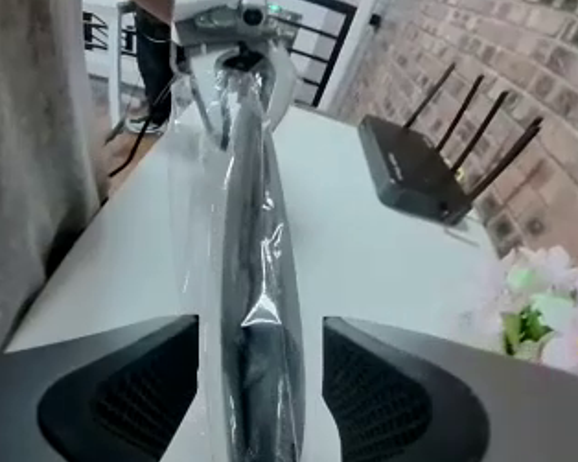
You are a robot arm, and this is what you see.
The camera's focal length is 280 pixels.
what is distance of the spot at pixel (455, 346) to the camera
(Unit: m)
about 0.072 m
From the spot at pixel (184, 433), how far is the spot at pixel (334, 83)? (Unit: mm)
about 1855 mm
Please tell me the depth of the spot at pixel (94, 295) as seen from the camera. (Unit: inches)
about 8.6 in
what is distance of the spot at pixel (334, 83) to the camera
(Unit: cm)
about 162.7 cm
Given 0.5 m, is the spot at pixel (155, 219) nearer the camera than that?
yep
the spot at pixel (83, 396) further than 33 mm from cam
yep
